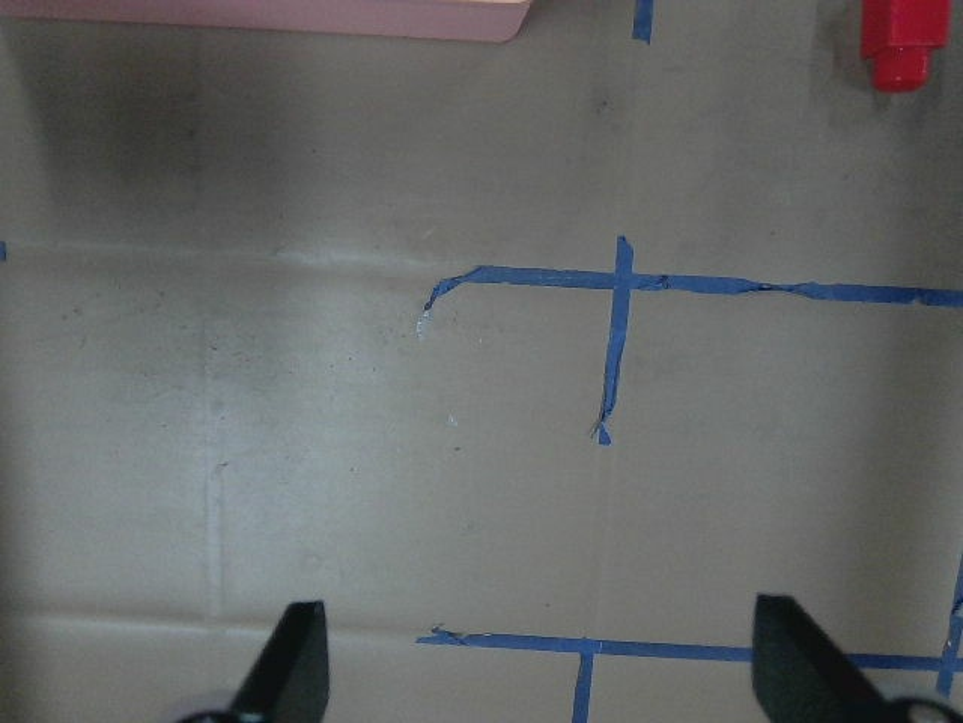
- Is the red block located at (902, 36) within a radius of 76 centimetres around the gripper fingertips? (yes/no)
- Yes.
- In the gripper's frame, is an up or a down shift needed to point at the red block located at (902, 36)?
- Up.
